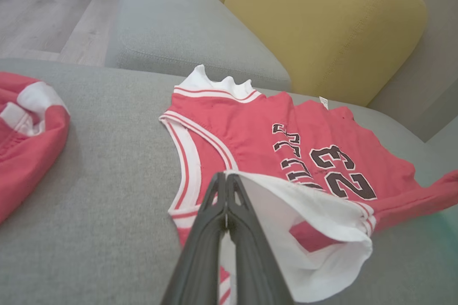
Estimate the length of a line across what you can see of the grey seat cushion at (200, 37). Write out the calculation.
True size ≈ 49.2 cm
Opposite edges: (115, 25), (264, 46)
Size in pixels = sqrt((264 - 115)^2 + (46 - 25)^2) = 150 px
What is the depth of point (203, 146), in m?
0.253
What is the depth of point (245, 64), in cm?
61.0
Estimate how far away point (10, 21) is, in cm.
104.0
